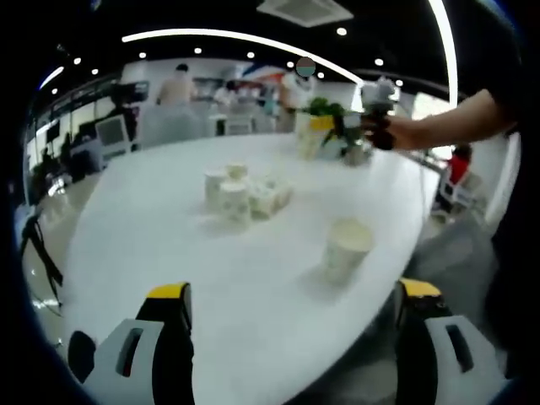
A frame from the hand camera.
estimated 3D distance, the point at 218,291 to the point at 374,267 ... 26.5 centimeters
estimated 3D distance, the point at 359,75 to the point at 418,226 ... 570.2 centimeters
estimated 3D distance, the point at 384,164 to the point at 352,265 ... 104.1 centimeters
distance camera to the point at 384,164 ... 103.5 centimeters
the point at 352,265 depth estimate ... 22.1 centimeters
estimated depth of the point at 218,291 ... 21.7 centimeters
